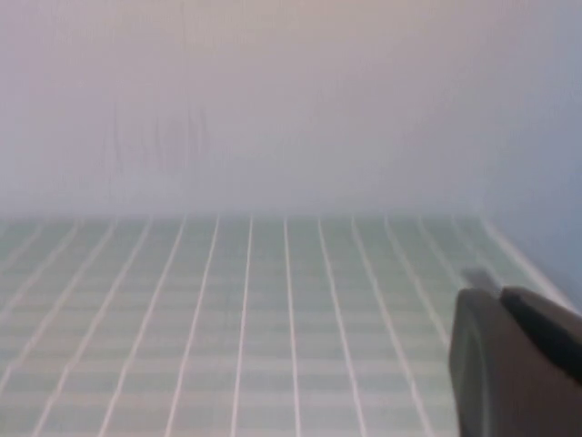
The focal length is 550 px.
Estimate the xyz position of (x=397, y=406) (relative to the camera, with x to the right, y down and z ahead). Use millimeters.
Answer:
(79, 128, 402)

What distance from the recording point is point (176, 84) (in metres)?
0.638

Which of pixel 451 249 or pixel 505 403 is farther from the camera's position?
pixel 451 249

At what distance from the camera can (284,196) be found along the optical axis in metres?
0.698

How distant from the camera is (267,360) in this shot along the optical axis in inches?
17.54

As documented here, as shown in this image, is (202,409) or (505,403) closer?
(505,403)

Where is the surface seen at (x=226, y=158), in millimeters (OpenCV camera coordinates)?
(-77, -88, 678)

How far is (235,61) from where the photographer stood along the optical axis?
0.624m

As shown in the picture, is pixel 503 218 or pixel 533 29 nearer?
pixel 533 29

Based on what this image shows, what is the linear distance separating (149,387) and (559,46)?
54.8cm

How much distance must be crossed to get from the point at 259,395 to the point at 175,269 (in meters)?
0.218

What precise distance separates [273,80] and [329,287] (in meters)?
0.249

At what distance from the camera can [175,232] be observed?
670 mm

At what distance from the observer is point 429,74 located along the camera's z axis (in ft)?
2.054

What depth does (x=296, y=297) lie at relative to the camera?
0.536 metres

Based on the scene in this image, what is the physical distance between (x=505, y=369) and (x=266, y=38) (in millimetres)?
578

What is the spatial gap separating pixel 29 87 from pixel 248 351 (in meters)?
0.422

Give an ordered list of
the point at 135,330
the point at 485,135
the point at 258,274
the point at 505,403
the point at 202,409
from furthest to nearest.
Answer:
the point at 485,135
the point at 258,274
the point at 135,330
the point at 202,409
the point at 505,403

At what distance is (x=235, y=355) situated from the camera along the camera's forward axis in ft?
1.480

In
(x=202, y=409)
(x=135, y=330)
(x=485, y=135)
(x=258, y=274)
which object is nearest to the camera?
(x=202, y=409)

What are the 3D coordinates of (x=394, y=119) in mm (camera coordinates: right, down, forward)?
(124, -130, 651)

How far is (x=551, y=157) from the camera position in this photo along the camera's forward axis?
2.190ft

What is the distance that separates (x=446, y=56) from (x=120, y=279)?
16.75 inches
